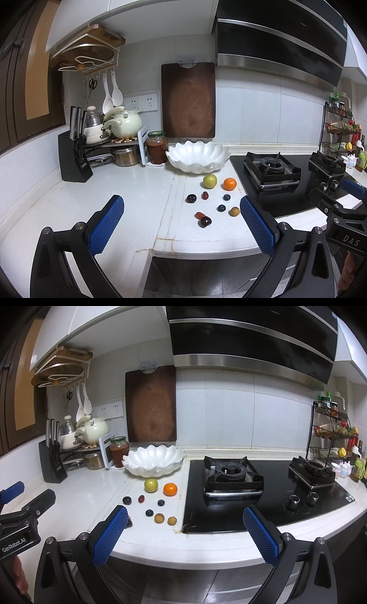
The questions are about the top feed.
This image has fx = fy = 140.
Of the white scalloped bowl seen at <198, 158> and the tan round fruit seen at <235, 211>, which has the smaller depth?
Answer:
the tan round fruit
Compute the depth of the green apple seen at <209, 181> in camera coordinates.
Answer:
about 45.1 cm
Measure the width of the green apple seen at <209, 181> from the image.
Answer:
about 4.8 cm
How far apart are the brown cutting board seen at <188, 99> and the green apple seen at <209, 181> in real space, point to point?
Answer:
about 41.3 cm
